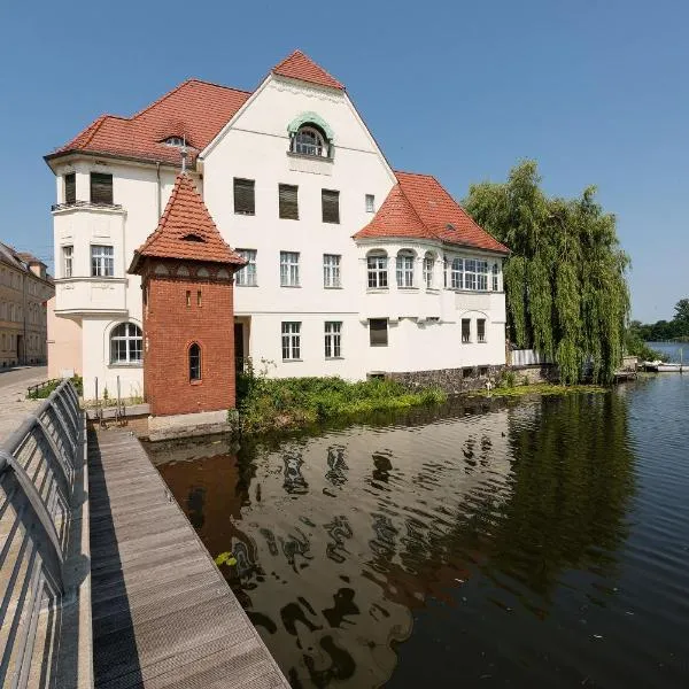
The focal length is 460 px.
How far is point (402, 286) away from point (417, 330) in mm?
2435

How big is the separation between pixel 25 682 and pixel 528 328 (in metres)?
31.2

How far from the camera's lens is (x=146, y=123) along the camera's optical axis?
70.0 feet

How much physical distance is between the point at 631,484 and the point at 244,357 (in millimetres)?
15822

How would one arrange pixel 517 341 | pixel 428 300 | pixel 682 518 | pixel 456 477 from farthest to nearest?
1. pixel 517 341
2. pixel 428 300
3. pixel 456 477
4. pixel 682 518

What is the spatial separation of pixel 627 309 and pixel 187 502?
29.8m

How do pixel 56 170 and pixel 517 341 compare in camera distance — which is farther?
pixel 517 341

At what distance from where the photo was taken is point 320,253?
23.2 metres

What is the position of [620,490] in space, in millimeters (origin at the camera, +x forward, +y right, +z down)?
(10156, 6071, 3219)

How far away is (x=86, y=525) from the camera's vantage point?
5.55 metres

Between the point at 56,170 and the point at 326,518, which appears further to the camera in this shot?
the point at 56,170

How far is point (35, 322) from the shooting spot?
54.0 meters

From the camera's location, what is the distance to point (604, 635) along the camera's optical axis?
17.4 feet

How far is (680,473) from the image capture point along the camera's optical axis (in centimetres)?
1124

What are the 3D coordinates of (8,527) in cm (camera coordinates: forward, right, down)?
(608, -442, 241)

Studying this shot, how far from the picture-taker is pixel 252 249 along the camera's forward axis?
21.5m

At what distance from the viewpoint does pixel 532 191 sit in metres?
28.8

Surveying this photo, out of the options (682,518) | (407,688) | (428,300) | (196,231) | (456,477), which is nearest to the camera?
(407,688)

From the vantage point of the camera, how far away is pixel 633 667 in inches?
189

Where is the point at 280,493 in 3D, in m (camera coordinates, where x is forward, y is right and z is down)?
(10.19, -1.41, 3.28)

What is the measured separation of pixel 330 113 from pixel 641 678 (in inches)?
960

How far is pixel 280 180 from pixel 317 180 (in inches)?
77.0

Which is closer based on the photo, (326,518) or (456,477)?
(326,518)
